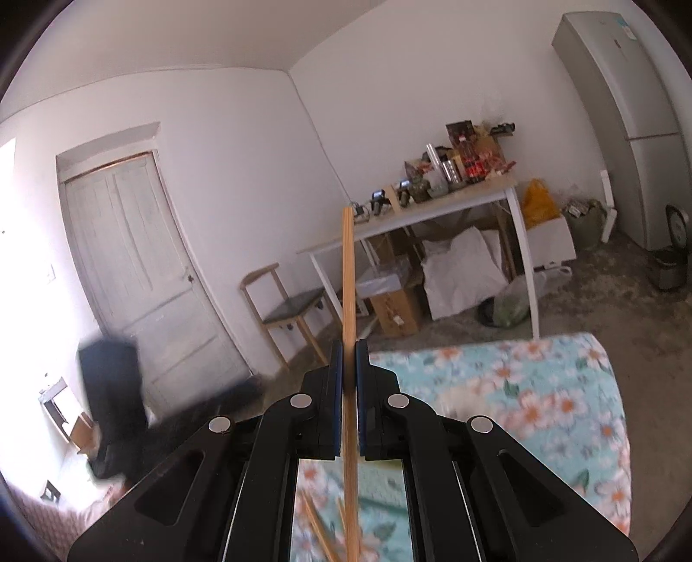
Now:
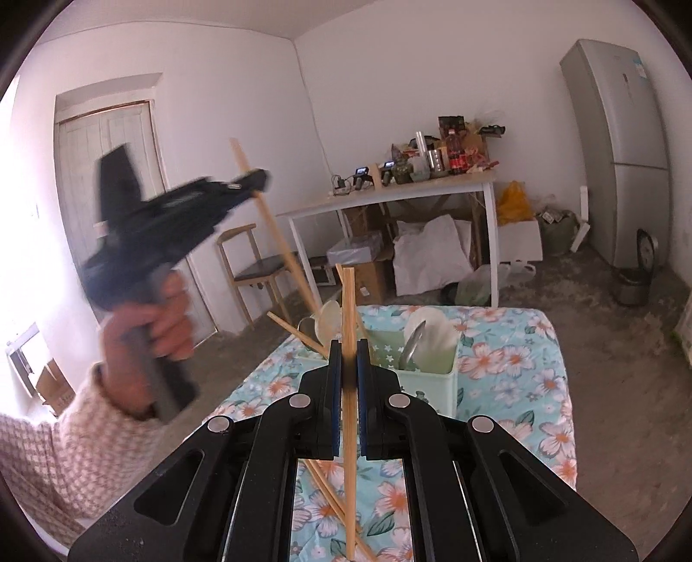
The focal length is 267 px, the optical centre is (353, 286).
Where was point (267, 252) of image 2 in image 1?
[294, 291]
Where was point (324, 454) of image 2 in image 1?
on the gripper
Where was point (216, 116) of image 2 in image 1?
[222, 159]
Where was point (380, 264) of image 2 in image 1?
[411, 290]
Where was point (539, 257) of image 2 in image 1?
[573, 256]
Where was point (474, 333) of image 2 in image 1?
[519, 377]
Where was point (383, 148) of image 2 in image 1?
[397, 167]
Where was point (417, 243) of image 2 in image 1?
[446, 262]
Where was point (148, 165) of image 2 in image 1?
[161, 216]
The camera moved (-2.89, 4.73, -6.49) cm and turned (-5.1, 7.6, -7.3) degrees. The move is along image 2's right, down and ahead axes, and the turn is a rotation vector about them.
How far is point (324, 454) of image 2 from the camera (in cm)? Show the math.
In image 1: it moves with the camera, so can't triangulate
Depth ≈ 7.0 cm
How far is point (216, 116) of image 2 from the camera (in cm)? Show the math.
In image 1: (222, 159)
Lens distortion: too large to triangulate
Depth ≈ 149.0 cm
